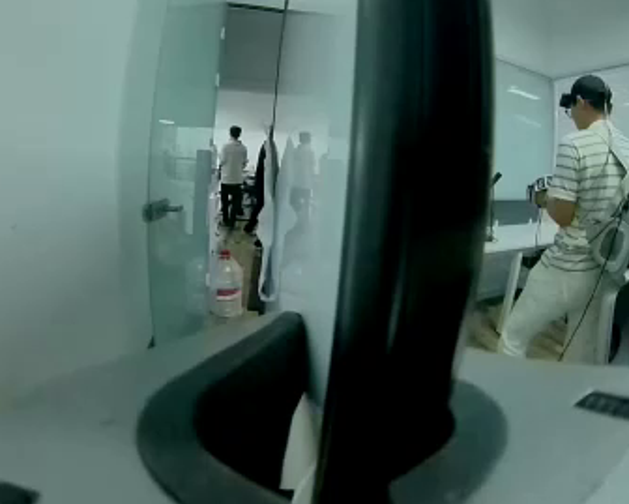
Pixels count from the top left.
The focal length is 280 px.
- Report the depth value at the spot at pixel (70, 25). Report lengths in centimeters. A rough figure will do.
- 46 cm
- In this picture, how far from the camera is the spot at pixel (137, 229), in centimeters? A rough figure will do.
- 122 cm
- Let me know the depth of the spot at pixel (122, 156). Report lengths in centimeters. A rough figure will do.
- 98 cm
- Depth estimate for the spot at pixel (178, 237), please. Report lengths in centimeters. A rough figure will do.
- 130 cm
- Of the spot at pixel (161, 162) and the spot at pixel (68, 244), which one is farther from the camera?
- the spot at pixel (161, 162)
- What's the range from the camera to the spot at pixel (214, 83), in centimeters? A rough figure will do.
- 150 cm
